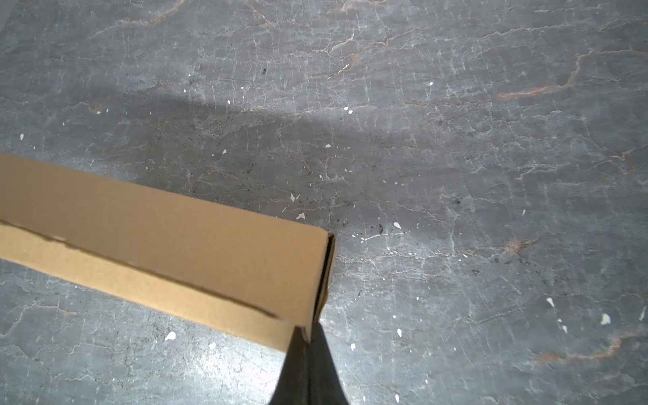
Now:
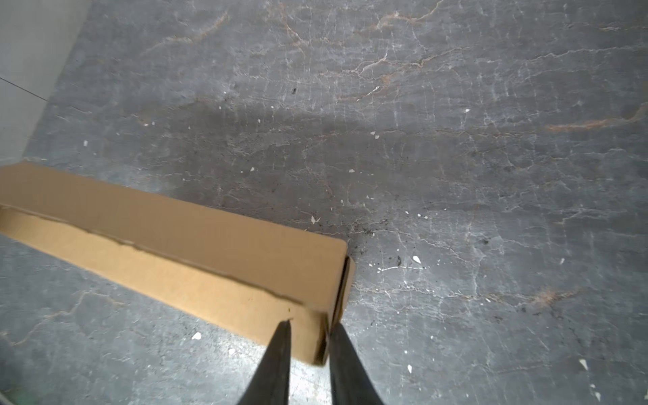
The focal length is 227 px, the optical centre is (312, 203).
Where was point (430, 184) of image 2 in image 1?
[404, 153]
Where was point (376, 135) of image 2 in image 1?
[349, 110]
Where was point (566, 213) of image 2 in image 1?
[523, 169]
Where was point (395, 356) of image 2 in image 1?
[384, 323]
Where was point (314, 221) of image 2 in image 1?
[293, 198]
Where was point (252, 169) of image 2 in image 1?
[224, 151]
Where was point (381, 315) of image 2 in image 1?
[367, 284]
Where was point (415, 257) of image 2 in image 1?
[396, 223]
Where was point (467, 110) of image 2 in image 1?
[431, 84]
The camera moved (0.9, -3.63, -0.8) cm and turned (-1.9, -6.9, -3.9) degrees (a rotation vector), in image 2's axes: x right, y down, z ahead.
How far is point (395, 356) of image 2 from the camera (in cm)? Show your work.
Same point in image 1: (384, 323)
Lens distortion: small, but non-square pixels can throw off triangulation
Estimated depth ≈ 24.6 cm
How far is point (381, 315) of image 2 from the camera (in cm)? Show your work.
Same point in image 1: (367, 284)
Lens distortion: small, but non-square pixels can throw off triangulation
Estimated depth ≈ 25.5 cm
